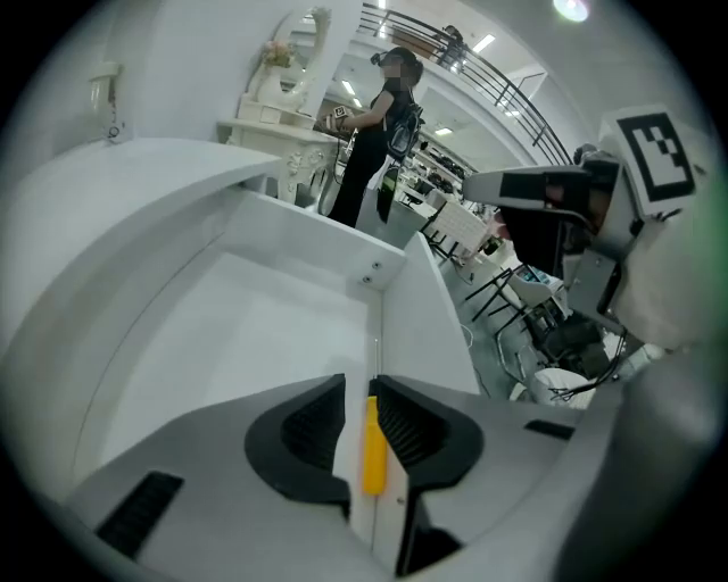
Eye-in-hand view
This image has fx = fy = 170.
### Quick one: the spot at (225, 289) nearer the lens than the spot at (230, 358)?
No

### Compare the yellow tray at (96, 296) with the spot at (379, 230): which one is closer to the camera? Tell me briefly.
This photo doesn't show any yellow tray.

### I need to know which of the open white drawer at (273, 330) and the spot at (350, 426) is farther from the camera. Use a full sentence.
Seen from the camera, of the open white drawer at (273, 330) and the spot at (350, 426) the further one is the open white drawer at (273, 330).

